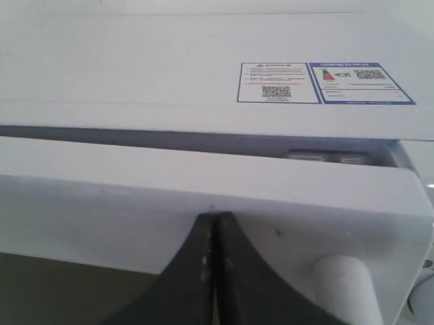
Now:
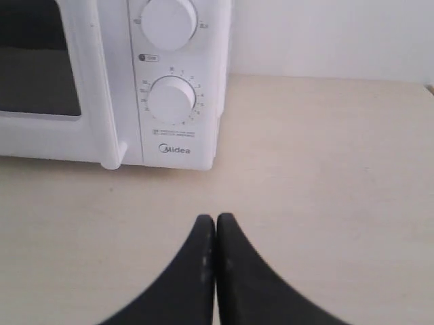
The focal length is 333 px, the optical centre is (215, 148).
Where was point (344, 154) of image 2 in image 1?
out of view
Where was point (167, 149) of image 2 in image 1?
out of view
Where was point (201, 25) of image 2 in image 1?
out of view
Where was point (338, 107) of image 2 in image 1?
out of view
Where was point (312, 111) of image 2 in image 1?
out of view
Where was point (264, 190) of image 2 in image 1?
out of view
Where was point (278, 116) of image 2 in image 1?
out of view
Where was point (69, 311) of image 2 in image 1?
out of view
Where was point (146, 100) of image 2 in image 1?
out of view
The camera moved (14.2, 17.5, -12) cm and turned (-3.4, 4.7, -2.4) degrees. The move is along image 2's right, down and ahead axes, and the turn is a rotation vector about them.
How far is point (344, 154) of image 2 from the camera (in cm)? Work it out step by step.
Same point in image 1: out of view, so can't triangulate
Depth ≈ 46.6 cm
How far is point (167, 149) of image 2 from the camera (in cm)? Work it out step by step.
Same point in image 1: out of view, so can't triangulate
Depth ≈ 38.3 cm
